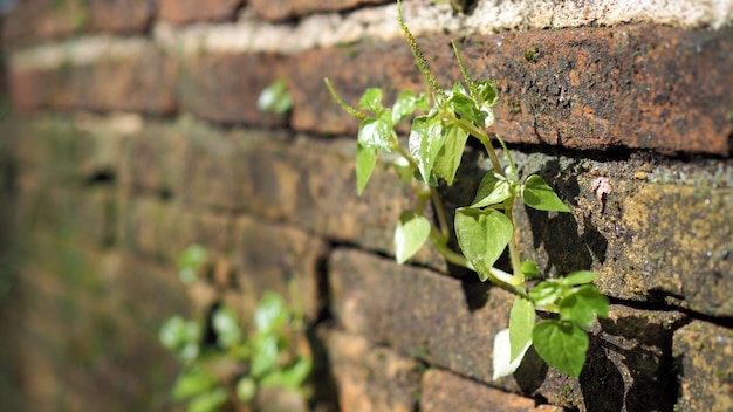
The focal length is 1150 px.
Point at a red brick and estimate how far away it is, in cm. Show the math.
Pixel: (418, 310)
Edges: (329, 277), (516, 388)
Size in pixels = √((516 - 329)² + (388 - 277)²) = 217 px
True size ≈ 11.3 cm
Depth = focal length · true size / size in pixels = 1150 · 11.3 / 217 = 59.9 cm
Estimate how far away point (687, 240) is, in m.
0.47
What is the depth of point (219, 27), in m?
0.73
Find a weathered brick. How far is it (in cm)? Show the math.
Pixel: (299, 186)
Edges: (186, 156), (444, 261)
Size in pixels = √((444 - 186)² + (261 - 156)²) = 279 px
True size ≈ 16.3 cm
Depth = focal length · true size / size in pixels = 1150 · 16.3 / 279 = 67.2 cm
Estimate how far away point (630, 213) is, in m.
0.49
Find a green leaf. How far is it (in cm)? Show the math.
Pixel: (483, 237)
Edges: (477, 208), (487, 277)
Size in pixels = √((487 - 477)² + (277 - 208)²) = 70 px
True size ≈ 3.0 cm
Depth = focal length · true size / size in pixels = 1150 · 3.0 / 70 = 49.3 cm
